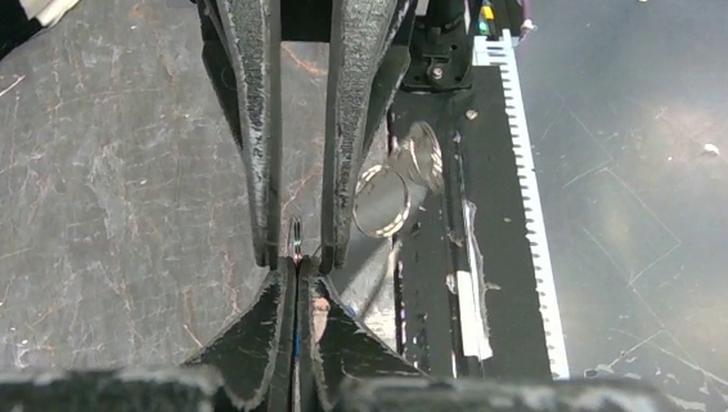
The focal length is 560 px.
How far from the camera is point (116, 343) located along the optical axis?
0.427 m

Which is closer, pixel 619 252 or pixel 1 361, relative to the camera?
pixel 1 361

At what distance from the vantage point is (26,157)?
0.490 m

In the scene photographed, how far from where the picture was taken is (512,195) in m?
0.511

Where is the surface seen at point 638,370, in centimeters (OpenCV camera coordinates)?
(21.0, 12.7, 45.4)

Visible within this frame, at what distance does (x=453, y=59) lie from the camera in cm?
56.3

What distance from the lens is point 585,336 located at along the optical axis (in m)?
0.462

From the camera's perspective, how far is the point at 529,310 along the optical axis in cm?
46.7

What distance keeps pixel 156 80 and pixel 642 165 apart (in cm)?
47.1

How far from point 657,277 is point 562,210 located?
0.091 m

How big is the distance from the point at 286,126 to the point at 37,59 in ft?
0.897

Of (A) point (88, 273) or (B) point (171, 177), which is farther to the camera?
(B) point (171, 177)

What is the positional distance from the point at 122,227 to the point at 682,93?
1.800 ft

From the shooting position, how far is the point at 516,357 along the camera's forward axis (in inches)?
17.69

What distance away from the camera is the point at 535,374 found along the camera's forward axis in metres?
0.445

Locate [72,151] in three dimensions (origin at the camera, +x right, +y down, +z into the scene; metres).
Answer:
(-0.275, -0.052, 0.497)

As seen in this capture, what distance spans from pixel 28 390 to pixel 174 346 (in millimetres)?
431

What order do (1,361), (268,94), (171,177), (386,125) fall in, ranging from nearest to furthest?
(268,94) < (1,361) < (171,177) < (386,125)

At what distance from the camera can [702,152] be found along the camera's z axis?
1.798ft

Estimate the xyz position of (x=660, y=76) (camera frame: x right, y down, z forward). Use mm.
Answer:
(293, -129, 584)

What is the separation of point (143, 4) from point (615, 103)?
0.498 m

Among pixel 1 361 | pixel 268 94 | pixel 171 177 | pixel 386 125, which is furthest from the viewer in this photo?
pixel 386 125

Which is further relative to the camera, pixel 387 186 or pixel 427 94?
pixel 427 94
